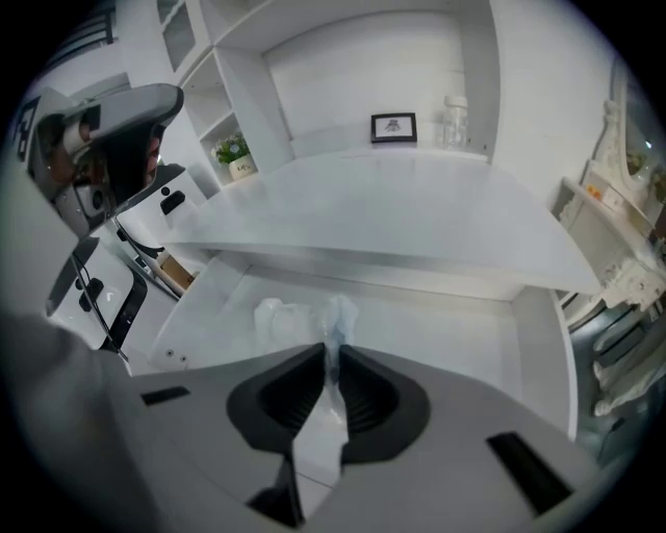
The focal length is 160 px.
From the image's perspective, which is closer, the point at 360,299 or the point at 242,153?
the point at 360,299

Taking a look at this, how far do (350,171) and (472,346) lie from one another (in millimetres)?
365

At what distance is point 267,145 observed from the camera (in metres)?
0.459

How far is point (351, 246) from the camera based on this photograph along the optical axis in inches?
5.41

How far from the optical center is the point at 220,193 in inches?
21.39

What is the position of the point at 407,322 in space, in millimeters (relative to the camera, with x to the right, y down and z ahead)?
(102, 77, 204)

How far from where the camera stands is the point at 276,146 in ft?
1.624

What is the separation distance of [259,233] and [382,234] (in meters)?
0.149

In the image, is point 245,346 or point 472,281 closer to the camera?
point 472,281

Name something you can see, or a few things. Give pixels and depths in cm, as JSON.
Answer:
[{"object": "open drawer", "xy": [457, 331], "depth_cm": 17.6}]

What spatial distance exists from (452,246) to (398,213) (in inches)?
2.61

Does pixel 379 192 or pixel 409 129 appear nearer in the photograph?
pixel 379 192

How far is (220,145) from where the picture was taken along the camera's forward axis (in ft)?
1.422

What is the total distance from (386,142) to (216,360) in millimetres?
728

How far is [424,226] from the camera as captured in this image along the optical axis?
138 millimetres

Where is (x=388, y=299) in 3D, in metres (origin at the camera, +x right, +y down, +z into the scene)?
(0.083, 0.049, 0.232)

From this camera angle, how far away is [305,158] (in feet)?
1.780

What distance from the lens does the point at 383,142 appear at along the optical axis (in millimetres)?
432
